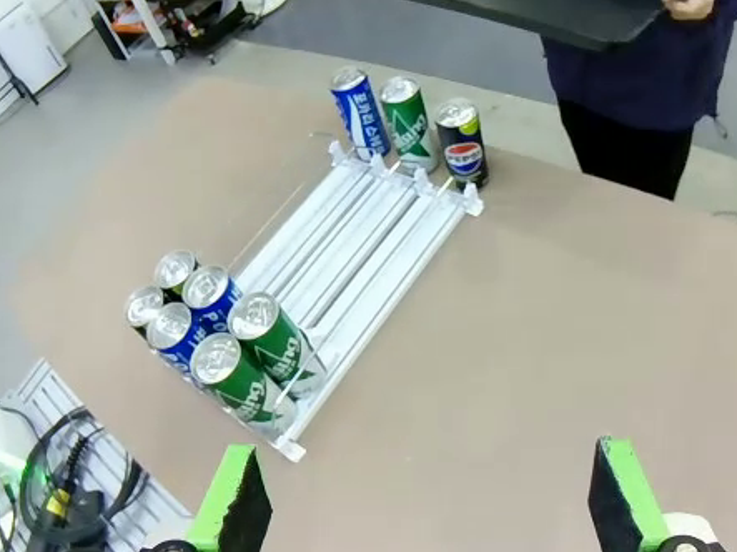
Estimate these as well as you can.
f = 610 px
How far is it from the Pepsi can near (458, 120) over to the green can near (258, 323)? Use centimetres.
~32.8 cm
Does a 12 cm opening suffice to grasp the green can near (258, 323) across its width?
yes
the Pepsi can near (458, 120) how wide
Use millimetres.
~48 mm
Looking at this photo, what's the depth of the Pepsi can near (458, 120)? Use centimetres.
~68.9 cm
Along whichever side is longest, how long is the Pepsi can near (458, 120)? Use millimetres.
~104 mm
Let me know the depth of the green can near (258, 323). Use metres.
~0.531 m
